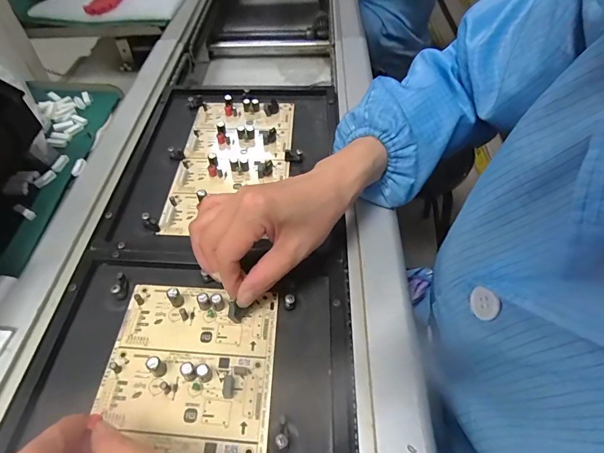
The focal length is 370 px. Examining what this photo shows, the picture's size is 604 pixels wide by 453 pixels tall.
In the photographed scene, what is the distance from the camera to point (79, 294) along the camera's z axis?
0.301 meters

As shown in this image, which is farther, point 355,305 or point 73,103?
point 73,103

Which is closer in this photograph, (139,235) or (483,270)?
(483,270)

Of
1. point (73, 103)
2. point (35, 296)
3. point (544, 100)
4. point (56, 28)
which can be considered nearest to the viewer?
point (544, 100)

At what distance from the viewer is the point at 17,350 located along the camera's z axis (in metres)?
0.267

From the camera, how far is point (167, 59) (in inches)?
22.28

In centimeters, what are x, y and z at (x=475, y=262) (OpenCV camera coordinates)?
(11.1, 2.3, 25.2)

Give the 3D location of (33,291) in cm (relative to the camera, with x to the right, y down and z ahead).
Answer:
(-23.2, 5.6, 29.9)

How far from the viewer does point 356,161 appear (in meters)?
0.310

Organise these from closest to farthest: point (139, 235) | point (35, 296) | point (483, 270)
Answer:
point (483, 270) → point (35, 296) → point (139, 235)

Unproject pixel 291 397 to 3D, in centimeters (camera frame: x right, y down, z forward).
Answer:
(-0.8, 12.4, 26.9)

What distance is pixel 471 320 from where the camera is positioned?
24.2 centimetres

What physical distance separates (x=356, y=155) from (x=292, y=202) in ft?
0.265

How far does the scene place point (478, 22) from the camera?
328 mm

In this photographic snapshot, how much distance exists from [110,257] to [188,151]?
0.164 meters

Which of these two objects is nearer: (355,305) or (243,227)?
(243,227)

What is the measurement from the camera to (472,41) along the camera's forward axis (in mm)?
323

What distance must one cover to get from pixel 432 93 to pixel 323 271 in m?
0.184

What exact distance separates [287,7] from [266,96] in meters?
0.691

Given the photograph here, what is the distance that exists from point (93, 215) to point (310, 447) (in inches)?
11.54

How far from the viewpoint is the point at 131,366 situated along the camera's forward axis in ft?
0.895

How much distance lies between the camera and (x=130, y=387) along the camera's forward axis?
26.3 centimetres

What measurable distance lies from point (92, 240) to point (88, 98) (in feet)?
0.806
